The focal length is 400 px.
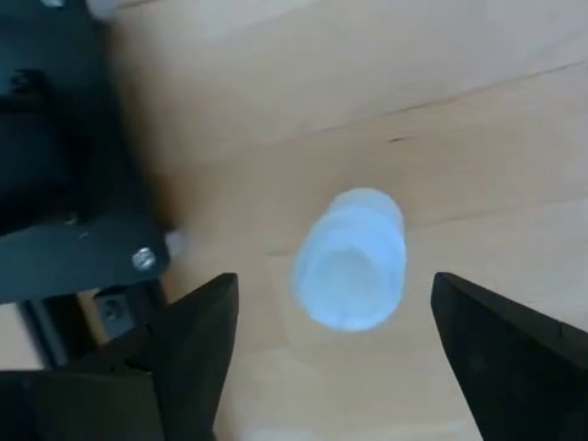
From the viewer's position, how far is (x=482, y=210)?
155mm

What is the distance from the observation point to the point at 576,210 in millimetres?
147

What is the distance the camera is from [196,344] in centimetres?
7.7

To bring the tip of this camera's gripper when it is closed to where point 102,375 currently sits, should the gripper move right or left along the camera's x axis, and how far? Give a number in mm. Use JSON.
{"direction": "left", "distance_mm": 36}

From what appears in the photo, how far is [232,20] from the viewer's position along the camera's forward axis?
16.1cm

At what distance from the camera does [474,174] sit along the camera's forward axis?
153 millimetres

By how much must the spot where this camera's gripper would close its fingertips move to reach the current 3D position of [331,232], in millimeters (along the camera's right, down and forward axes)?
(1, -17, 5)

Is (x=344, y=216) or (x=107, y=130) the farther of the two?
(x=107, y=130)

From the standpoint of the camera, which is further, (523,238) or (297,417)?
(297,417)

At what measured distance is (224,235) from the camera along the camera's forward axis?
0.614ft

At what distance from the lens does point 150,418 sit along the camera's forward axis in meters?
0.060

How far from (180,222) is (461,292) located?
0.458ft

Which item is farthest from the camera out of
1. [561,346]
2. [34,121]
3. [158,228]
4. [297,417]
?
[297,417]

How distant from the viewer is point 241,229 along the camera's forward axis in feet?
0.604

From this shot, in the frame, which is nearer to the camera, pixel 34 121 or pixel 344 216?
pixel 344 216

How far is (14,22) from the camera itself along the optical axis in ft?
0.514

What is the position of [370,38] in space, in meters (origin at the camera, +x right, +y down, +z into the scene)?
(0.029, -0.069, 0.150)

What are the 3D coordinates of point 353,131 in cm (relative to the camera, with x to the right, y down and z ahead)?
(2.4, -3.6, 16.0)

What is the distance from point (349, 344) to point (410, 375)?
0.031m

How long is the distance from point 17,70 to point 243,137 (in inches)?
3.70

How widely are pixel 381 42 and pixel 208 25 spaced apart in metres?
0.071

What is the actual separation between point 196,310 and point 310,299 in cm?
4.3

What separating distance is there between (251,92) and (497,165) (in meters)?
0.102

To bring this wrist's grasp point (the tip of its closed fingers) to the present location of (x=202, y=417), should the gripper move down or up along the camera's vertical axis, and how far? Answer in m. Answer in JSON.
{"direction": "down", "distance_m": 0.021}

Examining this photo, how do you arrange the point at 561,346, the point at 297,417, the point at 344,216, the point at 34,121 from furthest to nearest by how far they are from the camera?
the point at 297,417 → the point at 34,121 → the point at 344,216 → the point at 561,346

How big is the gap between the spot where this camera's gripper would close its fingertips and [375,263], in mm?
15

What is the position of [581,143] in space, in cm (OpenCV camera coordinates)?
(10.3, -2.7, 14.1)
